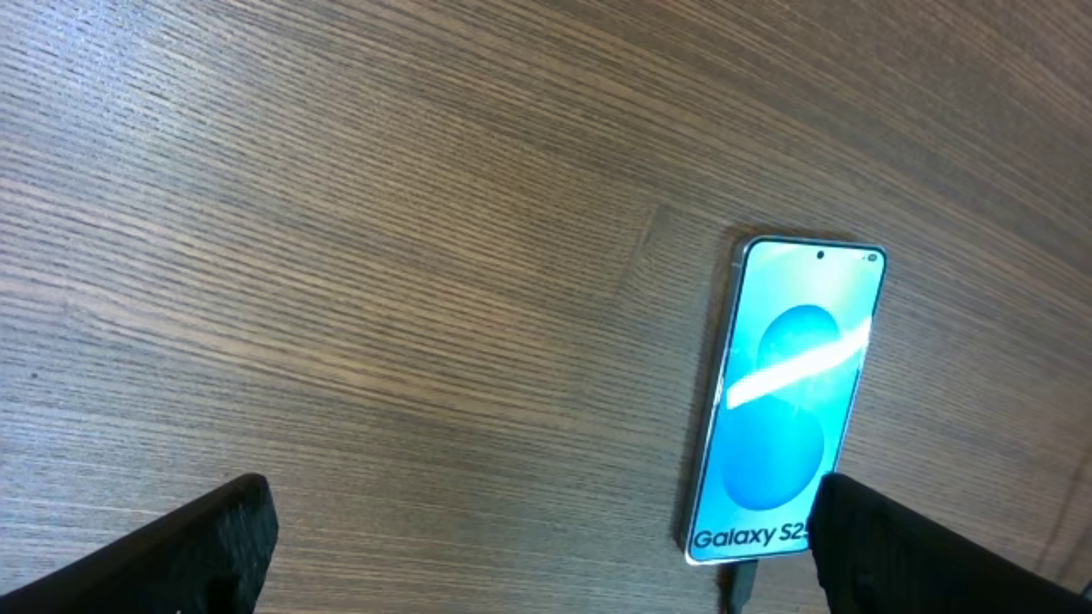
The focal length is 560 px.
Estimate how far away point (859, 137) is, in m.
0.221
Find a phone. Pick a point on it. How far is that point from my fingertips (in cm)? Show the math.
Where the fingertips would meet: pixel (541, 504), depth ≈ 9.5 cm
Phone: pixel (809, 280), depth ≈ 22.2 cm
Forward = object depth − fingertip depth = 22.2 − 9.5 = 12.7 cm
Right of the fingertips ≈ 10.6 cm
Down from the fingertips ≈ -4.5 cm
Straight-line distance = √(forward² + right² + down²) = √(12.7² + 10.6² + (-4.5)²) = 17.1 cm
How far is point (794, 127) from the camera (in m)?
0.211
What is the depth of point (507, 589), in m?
0.228
